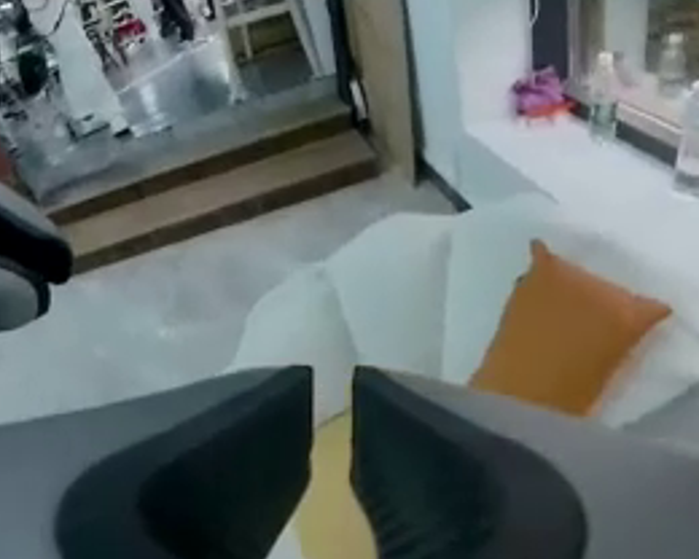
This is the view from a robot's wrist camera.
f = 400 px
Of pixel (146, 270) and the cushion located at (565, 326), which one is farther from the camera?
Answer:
Pixel (146, 270).
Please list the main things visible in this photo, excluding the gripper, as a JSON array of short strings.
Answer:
["orange pillow", "white sofa", "clear bottles", "purple object", "window ledge", "window", "steps", "floor"]
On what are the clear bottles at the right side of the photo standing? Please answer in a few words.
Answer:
On a white window ledge
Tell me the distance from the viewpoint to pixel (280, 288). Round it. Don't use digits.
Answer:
Eighty-four centimetres.
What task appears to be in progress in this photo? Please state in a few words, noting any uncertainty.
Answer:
Unclear; possibly approaching a sofa to handle a pillow
